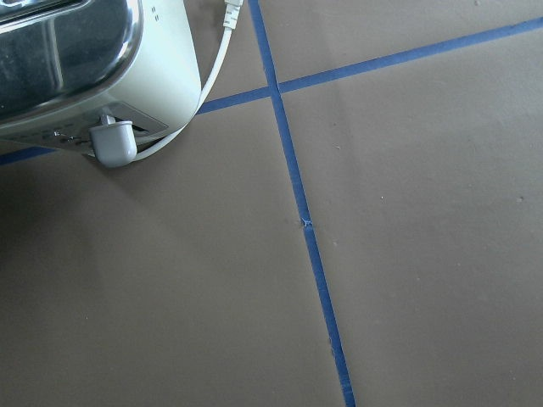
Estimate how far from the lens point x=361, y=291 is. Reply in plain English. From where the picture was taken, point x=361, y=291 is about 38.6 cm away.
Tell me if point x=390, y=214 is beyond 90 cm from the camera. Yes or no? No.
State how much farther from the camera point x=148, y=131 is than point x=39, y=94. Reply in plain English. From the viewpoint, point x=148, y=131 is farther than point x=39, y=94 by approximately 12.0 cm.
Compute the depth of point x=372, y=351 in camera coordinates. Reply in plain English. Point x=372, y=351 sits 38.8 cm from the camera.
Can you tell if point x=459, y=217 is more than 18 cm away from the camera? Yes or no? Yes.
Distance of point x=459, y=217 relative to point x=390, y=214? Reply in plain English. Taking depth into account, point x=390, y=214 and point x=459, y=217 are 6.6 cm apart.
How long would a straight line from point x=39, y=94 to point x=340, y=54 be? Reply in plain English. Between point x=39, y=94 and point x=340, y=54, the distance is 26.9 cm.
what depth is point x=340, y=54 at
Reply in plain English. Point x=340, y=54 is at a depth of 37.8 cm.
